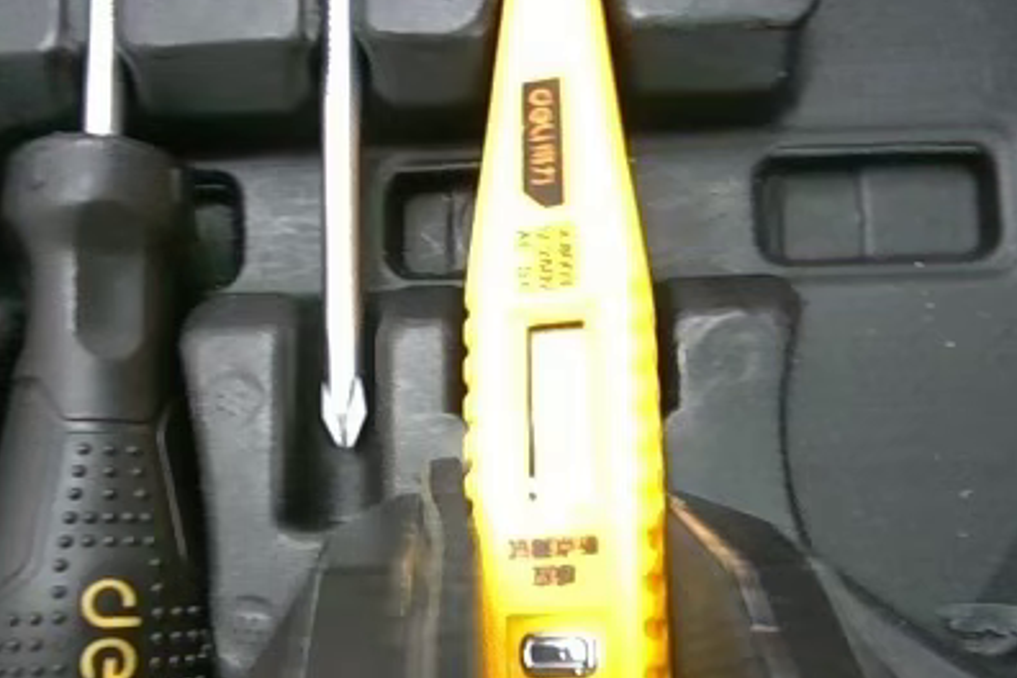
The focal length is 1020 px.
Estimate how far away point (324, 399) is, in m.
0.12
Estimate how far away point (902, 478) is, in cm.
11.5
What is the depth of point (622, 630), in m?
0.09
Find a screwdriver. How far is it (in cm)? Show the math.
Position in the image: (566, 476)
Opposite edges: (469, 396), (659, 392)
Size in pixels = sqrt((659 - 469)^2 + (396 - 392)^2) = 190 px
Actual size ≈ 1.8 cm
Depth = focal length * actual size / size in pixels = 1020 * 1.8 / 190 = 9.7 cm
